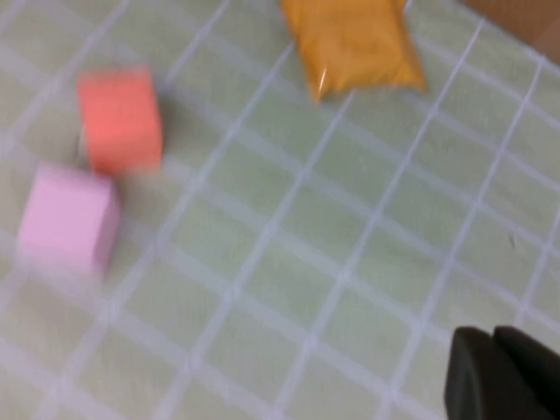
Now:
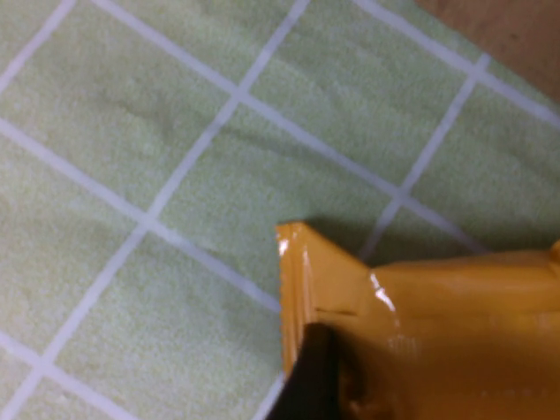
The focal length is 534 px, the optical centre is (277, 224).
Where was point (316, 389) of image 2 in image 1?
on the gripper
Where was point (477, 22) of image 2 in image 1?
out of view
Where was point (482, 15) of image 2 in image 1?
out of view
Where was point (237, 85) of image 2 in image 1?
out of view
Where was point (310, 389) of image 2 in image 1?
on the gripper
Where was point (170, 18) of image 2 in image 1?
out of view
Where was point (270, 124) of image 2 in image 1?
out of view
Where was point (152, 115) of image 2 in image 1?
out of view
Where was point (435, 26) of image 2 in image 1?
out of view
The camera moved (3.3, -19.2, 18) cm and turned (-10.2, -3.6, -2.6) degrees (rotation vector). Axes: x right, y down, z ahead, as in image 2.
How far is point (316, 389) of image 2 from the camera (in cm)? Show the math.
Match in image 1: it moves with the camera, so can't triangulate
Depth by eye ≈ 8.8 cm
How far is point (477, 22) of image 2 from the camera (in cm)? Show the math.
Match in image 1: out of view, so can't triangulate
Depth by eye ≈ 15.2 cm
